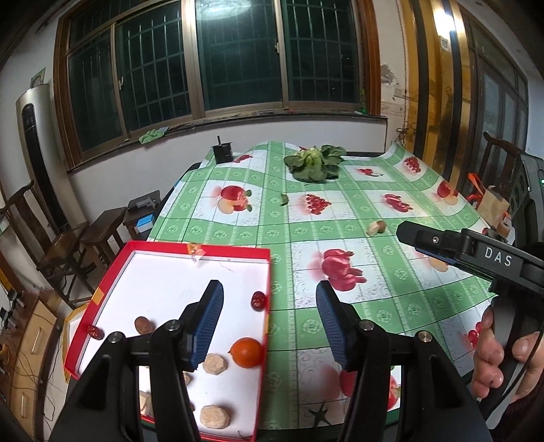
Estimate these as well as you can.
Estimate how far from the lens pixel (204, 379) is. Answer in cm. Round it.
17 cm.
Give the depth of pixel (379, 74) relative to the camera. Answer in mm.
1016 mm.
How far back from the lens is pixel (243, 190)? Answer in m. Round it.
0.47 m.
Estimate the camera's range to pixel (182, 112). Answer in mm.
1311 mm.
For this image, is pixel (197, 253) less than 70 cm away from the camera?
Yes.
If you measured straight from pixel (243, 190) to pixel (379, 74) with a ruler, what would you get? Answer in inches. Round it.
56 in.
